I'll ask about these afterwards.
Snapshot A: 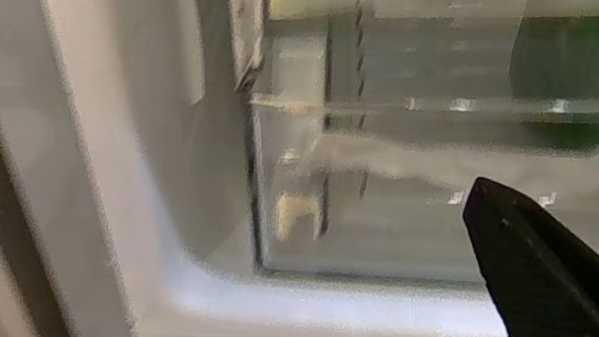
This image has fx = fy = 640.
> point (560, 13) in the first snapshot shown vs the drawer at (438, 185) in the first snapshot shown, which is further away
drawer at (438, 185) in the first snapshot shown
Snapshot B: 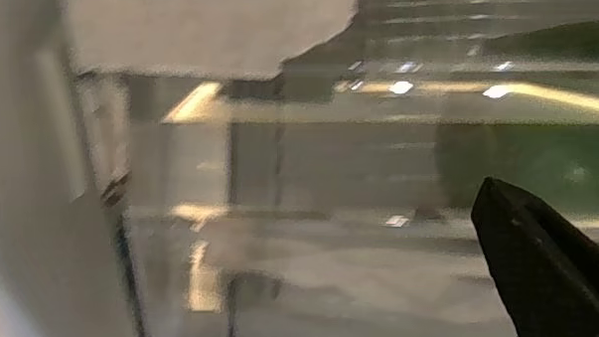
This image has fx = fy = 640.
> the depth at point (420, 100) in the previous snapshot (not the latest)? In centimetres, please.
27
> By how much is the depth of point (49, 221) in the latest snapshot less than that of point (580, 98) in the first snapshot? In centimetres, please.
9
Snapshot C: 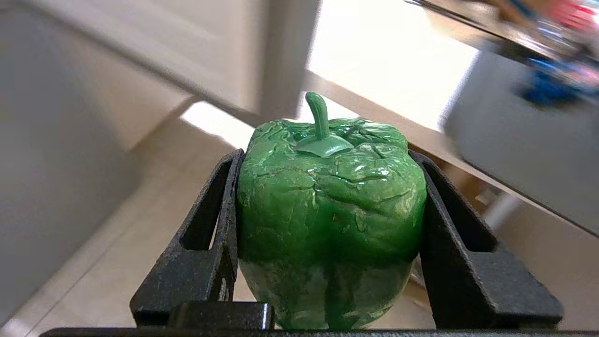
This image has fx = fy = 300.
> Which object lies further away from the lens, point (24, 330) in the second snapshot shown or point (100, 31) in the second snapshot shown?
point (24, 330) in the second snapshot shown
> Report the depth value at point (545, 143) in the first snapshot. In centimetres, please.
29
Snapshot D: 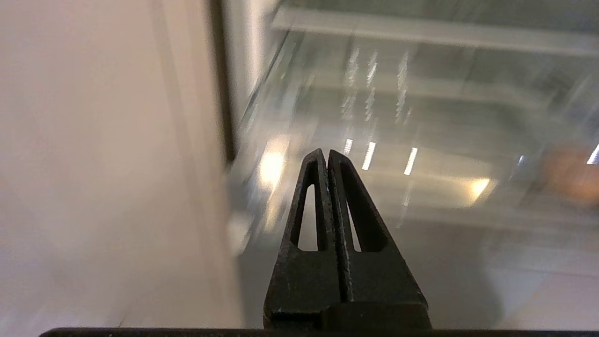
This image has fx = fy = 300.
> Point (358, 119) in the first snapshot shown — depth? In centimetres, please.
27
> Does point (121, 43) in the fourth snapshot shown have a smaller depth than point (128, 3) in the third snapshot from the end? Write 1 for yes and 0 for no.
0
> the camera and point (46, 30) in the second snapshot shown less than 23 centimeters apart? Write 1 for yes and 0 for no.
1
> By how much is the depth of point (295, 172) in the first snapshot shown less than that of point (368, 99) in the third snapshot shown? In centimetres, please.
13
